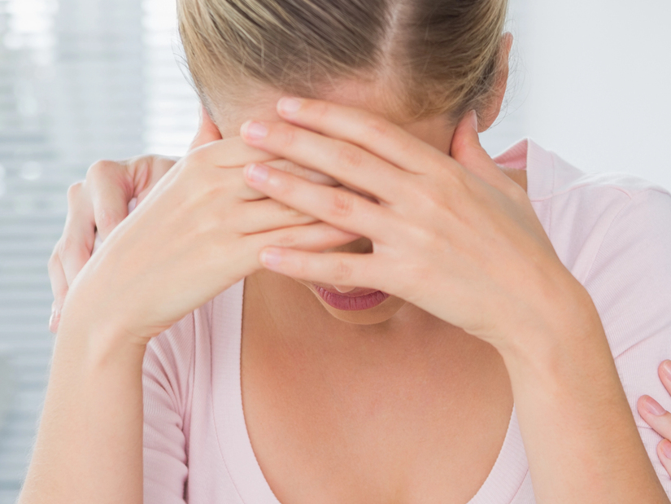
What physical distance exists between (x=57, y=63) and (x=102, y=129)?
156 mm

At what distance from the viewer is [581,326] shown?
77 centimetres

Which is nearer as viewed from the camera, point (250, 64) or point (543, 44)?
point (250, 64)

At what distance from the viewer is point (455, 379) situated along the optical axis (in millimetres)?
963

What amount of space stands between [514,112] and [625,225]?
1479 mm

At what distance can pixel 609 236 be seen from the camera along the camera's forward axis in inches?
37.5

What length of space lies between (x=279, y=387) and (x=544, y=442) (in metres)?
0.26

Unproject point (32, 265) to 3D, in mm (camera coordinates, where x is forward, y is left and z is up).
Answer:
(2566, 606, -30)

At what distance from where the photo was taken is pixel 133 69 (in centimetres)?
255

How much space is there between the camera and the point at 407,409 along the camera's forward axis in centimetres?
96

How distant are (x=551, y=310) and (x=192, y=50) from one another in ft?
1.05

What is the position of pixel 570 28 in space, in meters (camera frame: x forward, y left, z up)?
(2.35, -0.45, 0.43)

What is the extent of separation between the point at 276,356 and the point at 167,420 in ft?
0.32

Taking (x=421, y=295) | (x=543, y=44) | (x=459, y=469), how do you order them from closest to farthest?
1. (x=421, y=295)
2. (x=459, y=469)
3. (x=543, y=44)

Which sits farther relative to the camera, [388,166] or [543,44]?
[543,44]

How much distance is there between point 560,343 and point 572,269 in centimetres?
19

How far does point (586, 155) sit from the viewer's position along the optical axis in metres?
2.36

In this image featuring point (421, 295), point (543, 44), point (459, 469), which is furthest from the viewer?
point (543, 44)

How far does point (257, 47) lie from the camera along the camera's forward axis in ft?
2.71

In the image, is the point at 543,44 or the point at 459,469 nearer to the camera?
the point at 459,469

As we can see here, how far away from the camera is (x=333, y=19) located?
2.65ft

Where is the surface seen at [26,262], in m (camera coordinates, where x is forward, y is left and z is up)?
(2.57, 0.62, -0.03)

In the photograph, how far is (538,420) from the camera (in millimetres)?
779
